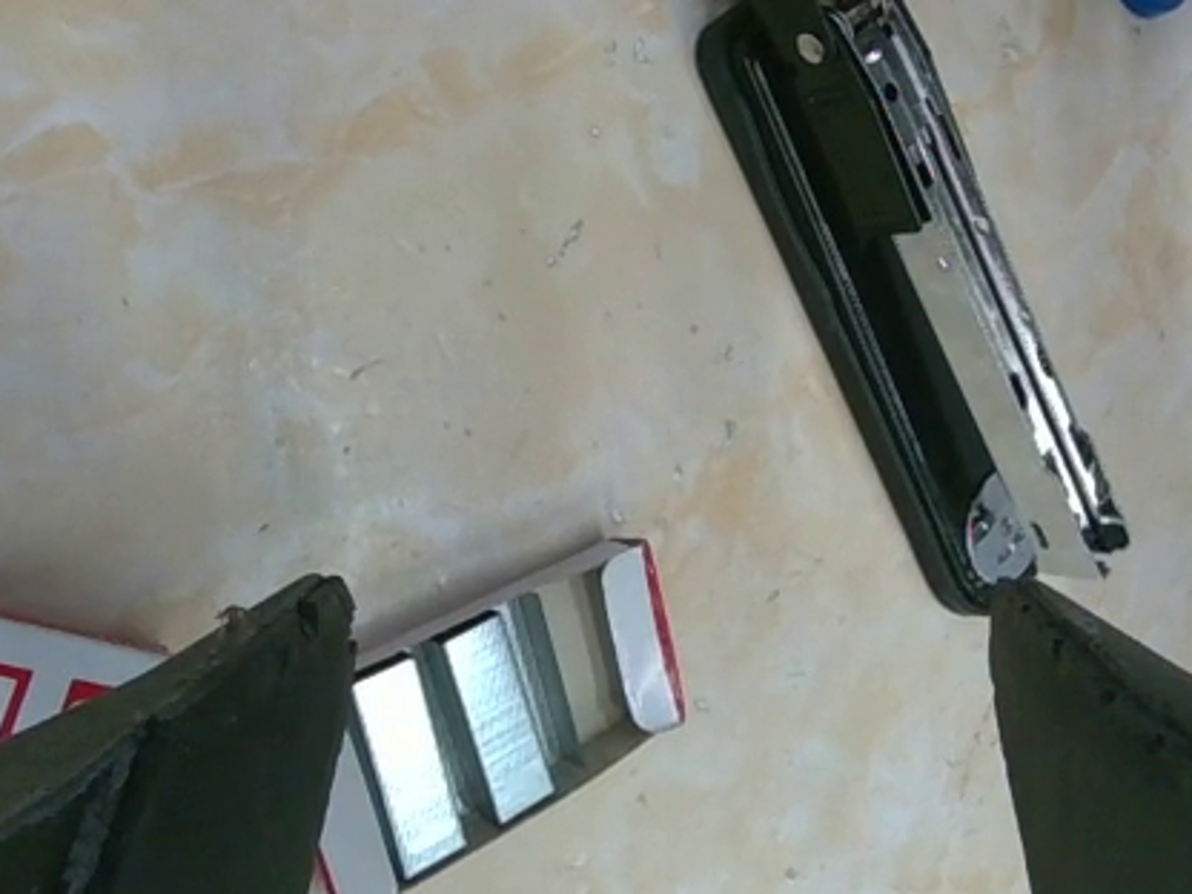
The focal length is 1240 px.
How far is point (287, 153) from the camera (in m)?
0.193
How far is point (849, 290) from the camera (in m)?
0.260
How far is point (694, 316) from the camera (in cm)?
24.7
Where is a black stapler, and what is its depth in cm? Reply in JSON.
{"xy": [820, 78], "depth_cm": 23.3}
